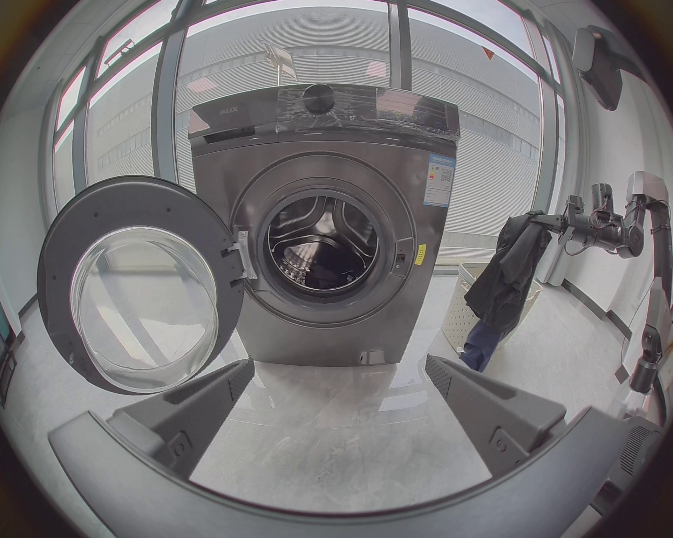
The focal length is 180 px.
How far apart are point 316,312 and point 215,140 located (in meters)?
0.50

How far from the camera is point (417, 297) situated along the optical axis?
0.49 m

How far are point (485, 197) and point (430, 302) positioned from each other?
0.98m

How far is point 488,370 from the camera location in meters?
0.58

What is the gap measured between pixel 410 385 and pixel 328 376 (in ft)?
1.02

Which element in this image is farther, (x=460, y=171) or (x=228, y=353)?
(x=460, y=171)

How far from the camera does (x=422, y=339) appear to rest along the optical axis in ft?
2.54

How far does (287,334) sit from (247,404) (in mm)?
301

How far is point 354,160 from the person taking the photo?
326mm

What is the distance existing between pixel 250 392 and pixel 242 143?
0.74 m

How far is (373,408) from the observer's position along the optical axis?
0.51 metres

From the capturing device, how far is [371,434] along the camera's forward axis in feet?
1.42

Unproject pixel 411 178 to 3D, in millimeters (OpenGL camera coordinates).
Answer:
(156, 188, -340)

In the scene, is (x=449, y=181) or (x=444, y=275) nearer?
(x=449, y=181)

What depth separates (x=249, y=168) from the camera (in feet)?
1.07

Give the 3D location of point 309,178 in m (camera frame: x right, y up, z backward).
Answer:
(-0.054, 0.185, -0.350)

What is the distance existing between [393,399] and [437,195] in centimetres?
64.6

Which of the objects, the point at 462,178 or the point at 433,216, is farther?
the point at 462,178

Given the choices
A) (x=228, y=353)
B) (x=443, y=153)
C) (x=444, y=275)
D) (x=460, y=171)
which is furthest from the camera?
(x=444, y=275)

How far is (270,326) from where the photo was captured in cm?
53.9

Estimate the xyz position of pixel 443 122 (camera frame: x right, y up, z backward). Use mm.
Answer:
(219, 298, -274)

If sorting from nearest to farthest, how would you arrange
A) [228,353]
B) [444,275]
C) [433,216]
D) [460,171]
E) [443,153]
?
[443,153], [433,216], [228,353], [460,171], [444,275]

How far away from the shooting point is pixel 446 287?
3.858ft
